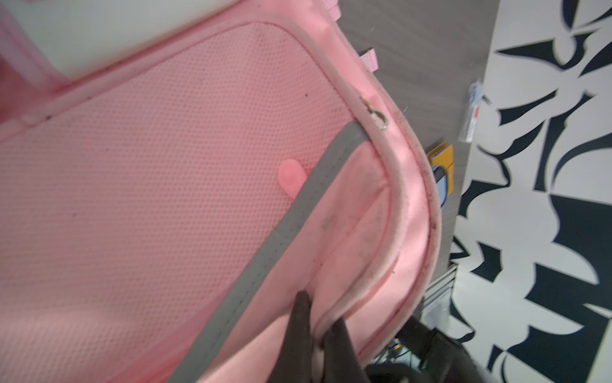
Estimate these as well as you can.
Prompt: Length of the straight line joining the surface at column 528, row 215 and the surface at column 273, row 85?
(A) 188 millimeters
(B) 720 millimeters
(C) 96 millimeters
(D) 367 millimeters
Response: B

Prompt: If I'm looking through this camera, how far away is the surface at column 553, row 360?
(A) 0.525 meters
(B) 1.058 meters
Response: A

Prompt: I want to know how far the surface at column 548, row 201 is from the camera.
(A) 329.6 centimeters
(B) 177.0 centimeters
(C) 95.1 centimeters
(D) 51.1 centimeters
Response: D

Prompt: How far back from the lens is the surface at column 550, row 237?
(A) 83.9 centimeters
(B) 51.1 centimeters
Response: B

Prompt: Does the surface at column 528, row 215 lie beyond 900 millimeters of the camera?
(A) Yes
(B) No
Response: B

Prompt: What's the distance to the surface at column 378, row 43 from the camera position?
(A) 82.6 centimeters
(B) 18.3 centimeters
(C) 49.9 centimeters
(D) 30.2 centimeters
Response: D

